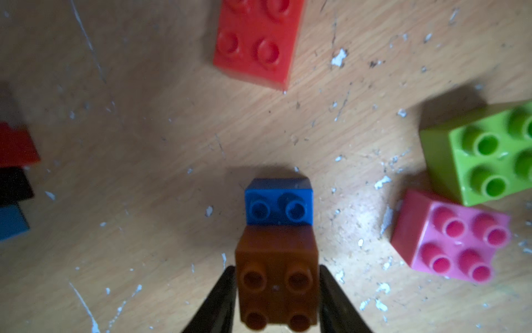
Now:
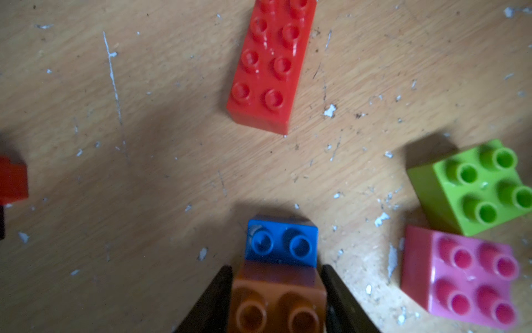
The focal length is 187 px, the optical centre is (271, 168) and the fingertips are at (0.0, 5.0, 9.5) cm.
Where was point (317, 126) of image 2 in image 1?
[322, 78]
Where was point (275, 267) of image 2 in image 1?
[274, 230]
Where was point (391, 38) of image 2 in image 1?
out of view
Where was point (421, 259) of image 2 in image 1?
[414, 224]
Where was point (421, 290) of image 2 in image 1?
[408, 249]
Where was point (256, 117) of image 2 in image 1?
[249, 75]
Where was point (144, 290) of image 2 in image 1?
[164, 238]
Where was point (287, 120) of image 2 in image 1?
[286, 76]
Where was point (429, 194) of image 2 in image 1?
[437, 161]
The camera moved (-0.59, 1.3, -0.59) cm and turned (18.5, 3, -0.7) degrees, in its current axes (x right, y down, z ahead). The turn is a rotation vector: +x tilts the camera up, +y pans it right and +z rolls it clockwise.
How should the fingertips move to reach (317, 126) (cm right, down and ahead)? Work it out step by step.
Same point in image 1: (322, 78)
Lens distortion: small, but non-square pixels can throw off triangulation
Depth ≈ 10.5 cm
Right of the camera ≈ 2.5 cm
Down from the camera ≈ -2.2 cm
Offset = (right, down, depth) − fingertips = (2.5, -2.2, 10.5) − (0.0, 5.0, 9.5) = (2.5, -7.2, 1.0) cm
Between the fingers? no
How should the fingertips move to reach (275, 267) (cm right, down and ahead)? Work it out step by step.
Same point in image 1: (274, 230)
Lens distortion: small
Corrected for the turn = (274, 230) rotated by (-18.5, -3, 0.7) degrees = (262, 308)
Shift in y = 308 − 267 = 41 px
Pixels from centre = 308 − 168 = 140 px
Depth = (focal length × move down − pixels from centre × move ahead) / shift = (187 × 1.3 − 140 × (-0.59)) / 41 = (243.1 − (-82.6)) / 41 = 325.7 / 41 = 7.9 cm
Right of the camera ≈ 0.2 cm
Down from the camera ≈ 4.0 cm
Offset = (right, down, depth) − fingertips = (0.2, 4.0, 7.9) − (0.0, 5.0, 9.5) = (0.2, -1.0, -1.6) cm
Between the fingers? maybe
